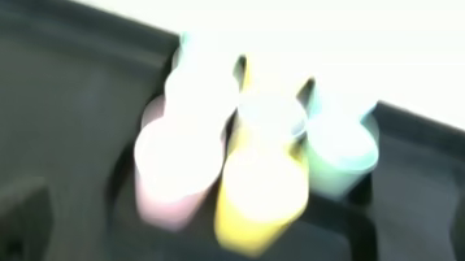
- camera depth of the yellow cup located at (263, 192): 35.5 cm.
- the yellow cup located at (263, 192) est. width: 7.2 cm.
